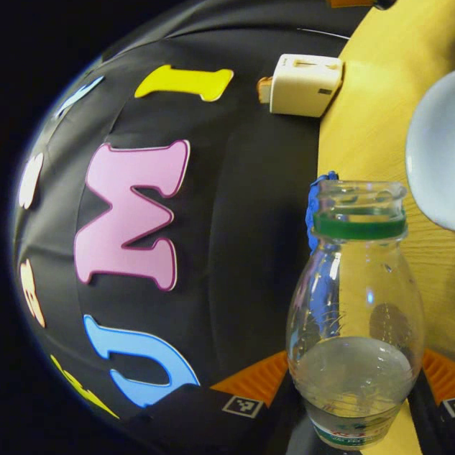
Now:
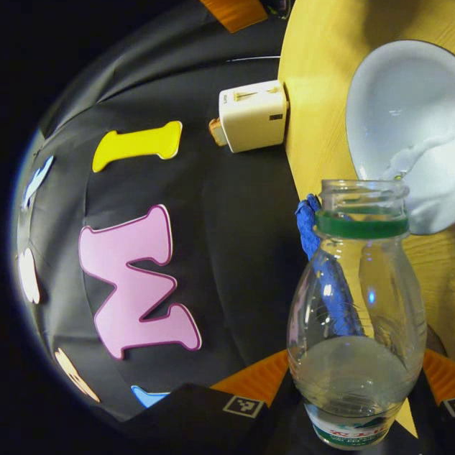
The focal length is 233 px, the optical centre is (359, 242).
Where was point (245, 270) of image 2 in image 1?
[243, 226]
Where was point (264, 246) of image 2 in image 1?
[270, 208]
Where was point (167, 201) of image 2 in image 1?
[192, 139]
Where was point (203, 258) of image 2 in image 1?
[207, 203]
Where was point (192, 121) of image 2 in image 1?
[244, 74]
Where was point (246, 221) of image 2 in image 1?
[261, 180]
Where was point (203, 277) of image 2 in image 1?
[200, 218]
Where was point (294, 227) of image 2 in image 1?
[304, 198]
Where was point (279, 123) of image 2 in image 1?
[326, 98]
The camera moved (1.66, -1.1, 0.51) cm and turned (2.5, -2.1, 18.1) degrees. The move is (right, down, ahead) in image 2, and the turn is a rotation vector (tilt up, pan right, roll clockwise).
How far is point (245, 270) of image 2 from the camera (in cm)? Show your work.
Match in image 1: (243, 226)
Lens distortion: too large to triangulate
Estimated depth ≈ 44.3 cm
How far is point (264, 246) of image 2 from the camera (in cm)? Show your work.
Match in image 1: (270, 208)
Lens distortion: too large to triangulate
Estimated depth ≈ 48.0 cm
